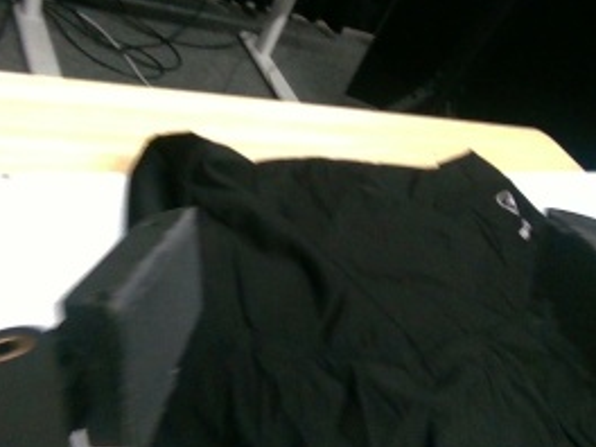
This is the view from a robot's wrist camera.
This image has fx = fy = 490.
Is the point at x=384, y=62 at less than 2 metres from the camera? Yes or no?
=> Yes
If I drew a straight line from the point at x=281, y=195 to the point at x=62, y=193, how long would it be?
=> 0.10 metres
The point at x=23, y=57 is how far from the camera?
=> 1.24 metres
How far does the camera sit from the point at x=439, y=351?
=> 0.23 metres
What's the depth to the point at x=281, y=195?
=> 0.26 metres
